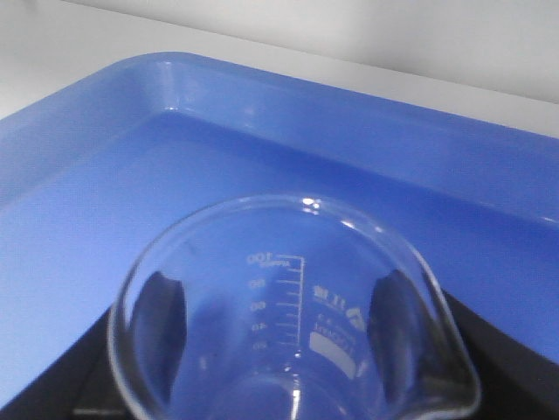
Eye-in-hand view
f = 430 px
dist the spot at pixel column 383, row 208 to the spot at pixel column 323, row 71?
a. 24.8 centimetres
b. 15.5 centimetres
b
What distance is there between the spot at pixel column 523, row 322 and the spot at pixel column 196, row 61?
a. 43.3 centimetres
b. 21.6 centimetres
b
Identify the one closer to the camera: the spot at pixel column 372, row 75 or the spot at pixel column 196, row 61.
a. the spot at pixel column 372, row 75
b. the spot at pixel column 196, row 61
b
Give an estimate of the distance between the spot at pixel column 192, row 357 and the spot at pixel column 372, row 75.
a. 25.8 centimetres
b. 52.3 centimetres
a
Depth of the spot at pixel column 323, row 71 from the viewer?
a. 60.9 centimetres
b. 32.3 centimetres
b
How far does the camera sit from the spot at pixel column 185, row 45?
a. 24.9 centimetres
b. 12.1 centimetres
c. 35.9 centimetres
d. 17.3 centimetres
c
